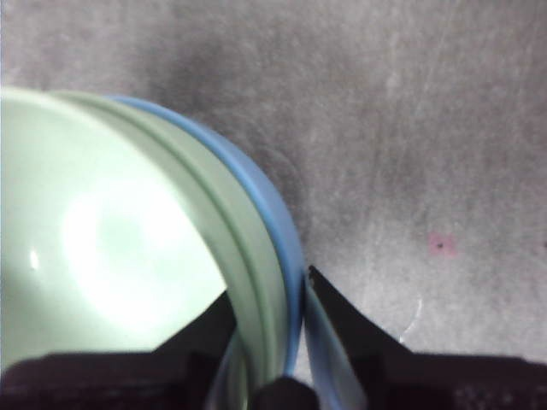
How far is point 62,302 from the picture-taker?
15.7 cm

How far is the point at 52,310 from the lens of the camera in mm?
155

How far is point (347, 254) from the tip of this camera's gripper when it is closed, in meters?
0.048

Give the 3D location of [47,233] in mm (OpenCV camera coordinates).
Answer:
(-92, 12, 152)

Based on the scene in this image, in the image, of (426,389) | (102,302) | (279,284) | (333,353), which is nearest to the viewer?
(426,389)

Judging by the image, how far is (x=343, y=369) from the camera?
78mm

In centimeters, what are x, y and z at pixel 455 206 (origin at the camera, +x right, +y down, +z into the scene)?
(7.0, 0.1, 15.5)

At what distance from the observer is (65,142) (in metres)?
0.134

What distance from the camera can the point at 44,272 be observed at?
0.156 meters

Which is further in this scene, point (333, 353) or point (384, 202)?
point (384, 202)

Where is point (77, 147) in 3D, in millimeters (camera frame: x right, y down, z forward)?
(-71, -20, 136)

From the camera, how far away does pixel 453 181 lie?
155 millimetres

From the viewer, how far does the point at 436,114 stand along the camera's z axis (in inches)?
6.13

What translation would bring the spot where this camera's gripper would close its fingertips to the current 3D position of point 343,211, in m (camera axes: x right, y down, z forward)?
(0.028, -0.022, 0.037)

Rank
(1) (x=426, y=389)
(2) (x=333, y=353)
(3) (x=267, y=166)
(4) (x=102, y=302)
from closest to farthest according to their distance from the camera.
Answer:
(1) (x=426, y=389) < (2) (x=333, y=353) < (4) (x=102, y=302) < (3) (x=267, y=166)

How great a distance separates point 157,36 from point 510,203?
18.0cm

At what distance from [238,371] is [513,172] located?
12.5cm

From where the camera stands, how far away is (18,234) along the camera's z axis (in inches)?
5.89

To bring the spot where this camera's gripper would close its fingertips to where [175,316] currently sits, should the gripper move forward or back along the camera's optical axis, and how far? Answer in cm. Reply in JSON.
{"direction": "forward", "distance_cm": 2.1}

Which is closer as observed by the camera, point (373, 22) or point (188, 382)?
point (188, 382)

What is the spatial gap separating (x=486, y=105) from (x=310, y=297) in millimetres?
104

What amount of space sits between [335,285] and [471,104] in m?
0.093

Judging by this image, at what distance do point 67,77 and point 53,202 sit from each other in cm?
10.7

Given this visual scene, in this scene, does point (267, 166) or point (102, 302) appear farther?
point (267, 166)

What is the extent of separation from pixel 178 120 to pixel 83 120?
3.3 cm

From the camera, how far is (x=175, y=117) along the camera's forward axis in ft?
0.398

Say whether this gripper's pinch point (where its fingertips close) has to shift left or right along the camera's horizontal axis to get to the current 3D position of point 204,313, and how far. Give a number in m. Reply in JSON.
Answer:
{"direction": "left", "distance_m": 0.019}
